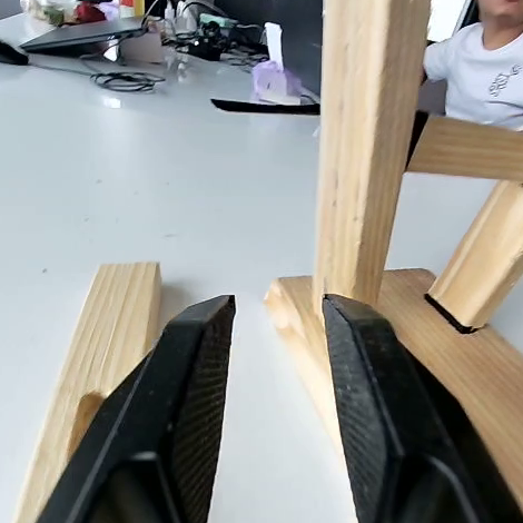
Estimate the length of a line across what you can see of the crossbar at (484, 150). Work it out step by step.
True size: about 2.4 cm
Endpoints: (481, 178), (488, 126)
Size in pixels = sqrt((488 - 481)^2 + (178 - 126)^2) = 52 px
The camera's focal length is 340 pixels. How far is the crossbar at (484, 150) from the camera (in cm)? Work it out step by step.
Depth = focal length * true size / size in pixels = 340 * 2.4 / 52 = 15.7 cm
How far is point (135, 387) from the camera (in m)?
0.062
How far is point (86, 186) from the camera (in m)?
0.298
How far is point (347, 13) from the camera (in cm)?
10.6
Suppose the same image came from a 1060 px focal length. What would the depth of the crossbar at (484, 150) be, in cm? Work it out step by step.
Depth = focal length * true size / size in pixels = 1060 * 2.4 / 52 = 48.9 cm
